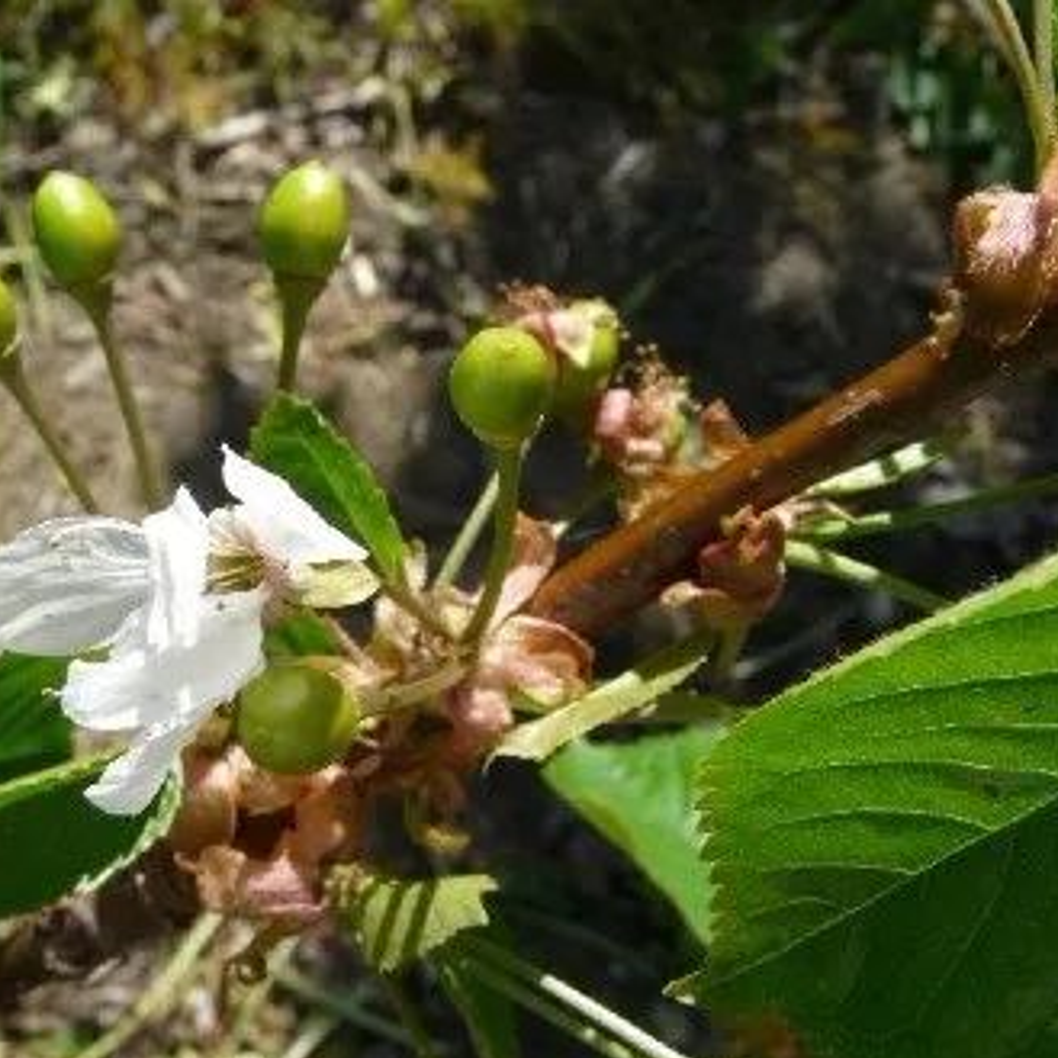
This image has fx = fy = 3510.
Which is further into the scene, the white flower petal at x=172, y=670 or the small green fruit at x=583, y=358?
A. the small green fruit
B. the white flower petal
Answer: A. the small green fruit
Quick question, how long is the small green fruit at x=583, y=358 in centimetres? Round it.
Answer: 1 cm
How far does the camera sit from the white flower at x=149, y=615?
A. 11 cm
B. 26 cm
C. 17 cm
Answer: B. 26 cm
